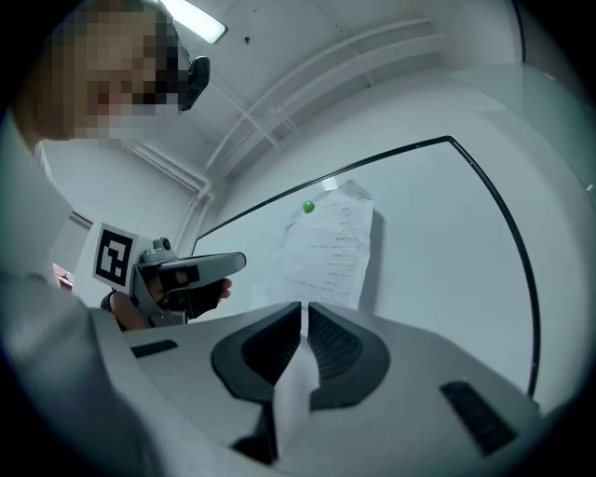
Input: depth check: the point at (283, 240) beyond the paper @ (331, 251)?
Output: yes
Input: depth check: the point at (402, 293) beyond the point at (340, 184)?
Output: no
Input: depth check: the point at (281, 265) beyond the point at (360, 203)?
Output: yes
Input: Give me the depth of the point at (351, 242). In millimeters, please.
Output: approx. 235 mm
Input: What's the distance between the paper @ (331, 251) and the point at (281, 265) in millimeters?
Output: approx. 117 mm
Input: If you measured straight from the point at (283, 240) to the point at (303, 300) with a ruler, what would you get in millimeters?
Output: approx. 150 mm
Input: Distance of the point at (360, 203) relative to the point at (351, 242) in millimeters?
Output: approx. 80 mm
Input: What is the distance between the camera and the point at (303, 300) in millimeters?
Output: approx. 237 mm
